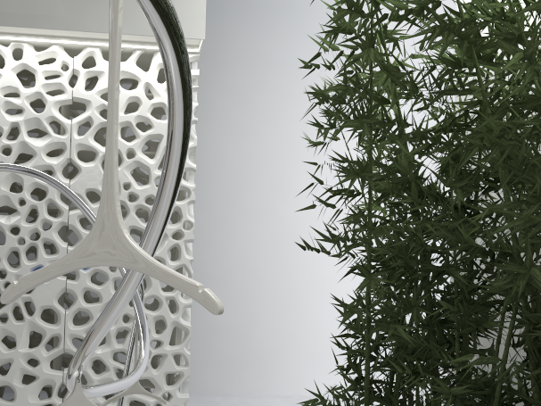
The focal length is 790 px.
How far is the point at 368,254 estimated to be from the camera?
3580 mm

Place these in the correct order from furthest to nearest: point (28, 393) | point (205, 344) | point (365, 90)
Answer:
point (205, 344) > point (28, 393) > point (365, 90)

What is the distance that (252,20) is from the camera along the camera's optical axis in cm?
891

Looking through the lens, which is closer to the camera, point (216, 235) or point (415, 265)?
point (415, 265)

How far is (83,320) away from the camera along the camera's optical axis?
6.90 metres

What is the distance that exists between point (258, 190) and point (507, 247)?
18.7ft

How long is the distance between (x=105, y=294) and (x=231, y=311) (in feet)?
8.63

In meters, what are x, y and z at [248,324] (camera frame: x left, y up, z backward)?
(0.24, -1.33, -8.64)

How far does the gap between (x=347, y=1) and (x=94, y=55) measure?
3.55 meters

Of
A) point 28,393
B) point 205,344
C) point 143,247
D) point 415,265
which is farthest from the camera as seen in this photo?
point 205,344

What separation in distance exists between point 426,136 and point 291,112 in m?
5.34

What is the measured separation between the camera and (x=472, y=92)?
3.23m

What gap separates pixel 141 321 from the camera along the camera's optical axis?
4.71 m

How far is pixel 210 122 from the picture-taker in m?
8.73

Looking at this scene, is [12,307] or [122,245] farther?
[12,307]

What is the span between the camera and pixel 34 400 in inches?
237

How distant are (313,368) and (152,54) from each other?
402 centimetres

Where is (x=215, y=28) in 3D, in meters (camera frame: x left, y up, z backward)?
(0.61, 1.91, -8.82)

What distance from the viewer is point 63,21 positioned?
5.89 metres

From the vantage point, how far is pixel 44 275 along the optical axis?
4.41 feet

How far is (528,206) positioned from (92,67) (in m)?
4.77

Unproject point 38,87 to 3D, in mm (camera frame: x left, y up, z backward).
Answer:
(1822, 909, -6205)

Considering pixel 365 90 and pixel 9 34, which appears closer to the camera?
pixel 365 90
